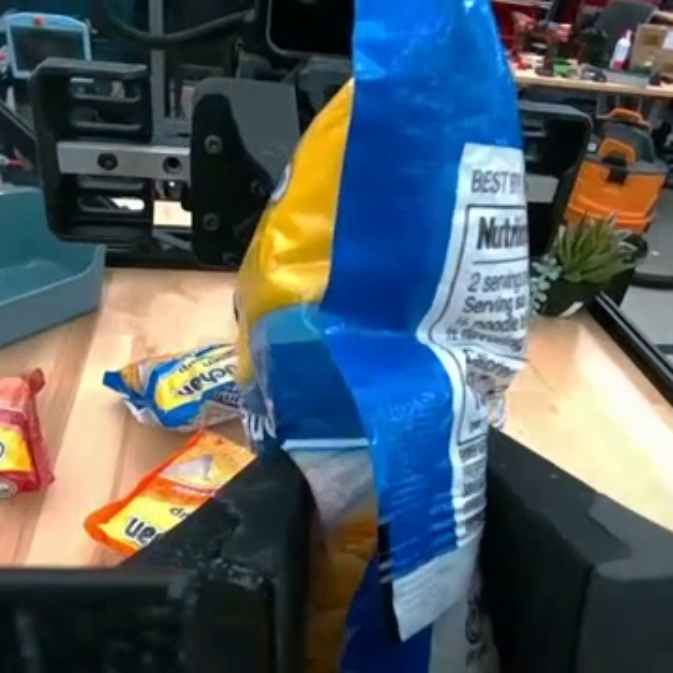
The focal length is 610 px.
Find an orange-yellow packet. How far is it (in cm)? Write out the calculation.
Position in the image: (126, 524)
Opposite edges: (103, 543), (232, 444)
Apparent size = √((232 − 103)² + (543 − 444)²) = 163 px
Actual size ≈ 10.4 cm
Distance from the camera = focal length × actual size / apparent size = 610 × 10.4 / 163 = 38.9 cm
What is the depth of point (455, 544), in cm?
7.7
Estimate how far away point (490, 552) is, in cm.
8.0
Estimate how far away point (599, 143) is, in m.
2.814
